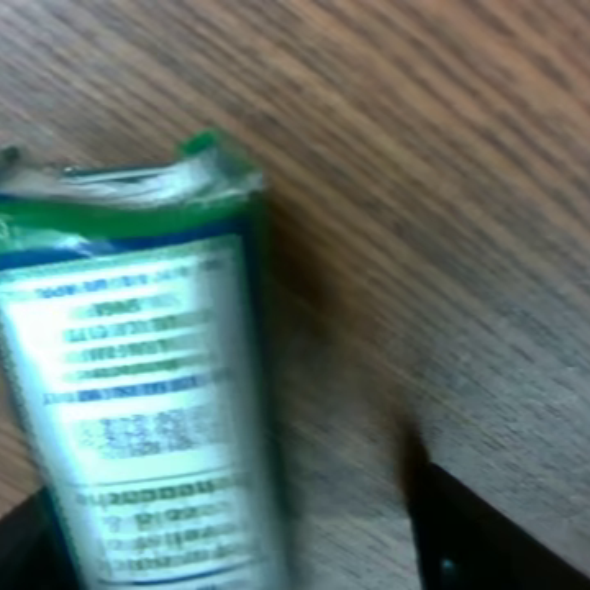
How much should the hand move up or down, in its own frame, to line up with the green packet?
[A] down: 5.1 centimetres
[B] up: 5.1 centimetres
B
Looking at the image, how far left or right of the fingertips is the green packet?
left: 1.5 centimetres
